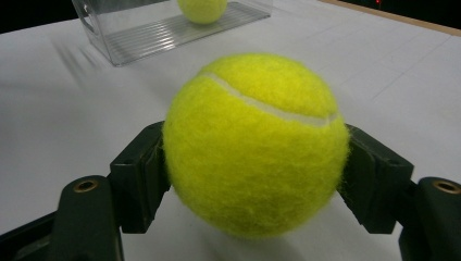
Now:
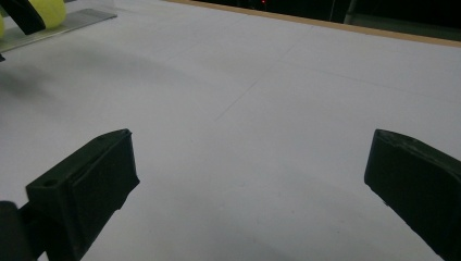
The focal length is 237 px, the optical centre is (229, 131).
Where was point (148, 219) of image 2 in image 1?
out of view
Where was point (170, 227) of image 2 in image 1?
out of view
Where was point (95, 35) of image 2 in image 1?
[256, 39]
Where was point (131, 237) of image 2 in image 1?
out of view
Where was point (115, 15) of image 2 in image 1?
[269, 15]
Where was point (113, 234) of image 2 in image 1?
out of view
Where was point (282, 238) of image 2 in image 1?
out of view
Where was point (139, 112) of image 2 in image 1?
hidden
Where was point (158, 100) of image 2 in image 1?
hidden
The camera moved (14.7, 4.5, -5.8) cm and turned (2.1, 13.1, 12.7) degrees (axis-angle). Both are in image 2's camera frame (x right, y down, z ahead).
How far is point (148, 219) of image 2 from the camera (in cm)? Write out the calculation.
In image 1: out of view, so can't triangulate
Depth ≈ 13.8 cm
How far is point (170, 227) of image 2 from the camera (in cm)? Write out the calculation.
In image 1: out of view, so can't triangulate
Depth ≈ 13.5 cm
